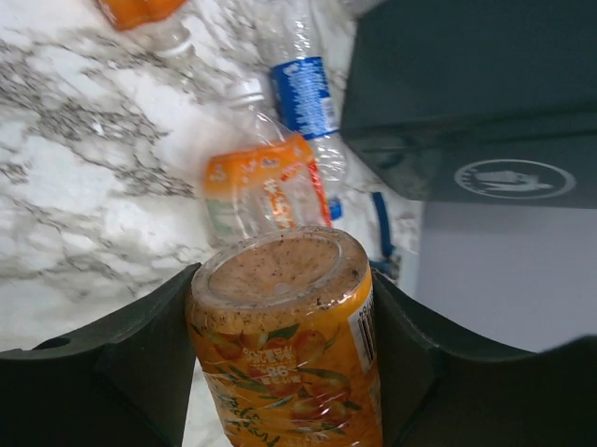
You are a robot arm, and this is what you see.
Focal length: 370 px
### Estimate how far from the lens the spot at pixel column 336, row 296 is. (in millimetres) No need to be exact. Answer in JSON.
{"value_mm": 102}

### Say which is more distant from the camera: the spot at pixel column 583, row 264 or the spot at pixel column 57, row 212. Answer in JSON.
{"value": "spot at pixel column 583, row 264"}

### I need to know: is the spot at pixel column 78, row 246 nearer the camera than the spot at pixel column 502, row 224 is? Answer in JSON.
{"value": true}

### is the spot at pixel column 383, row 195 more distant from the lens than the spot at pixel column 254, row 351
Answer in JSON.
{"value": true}

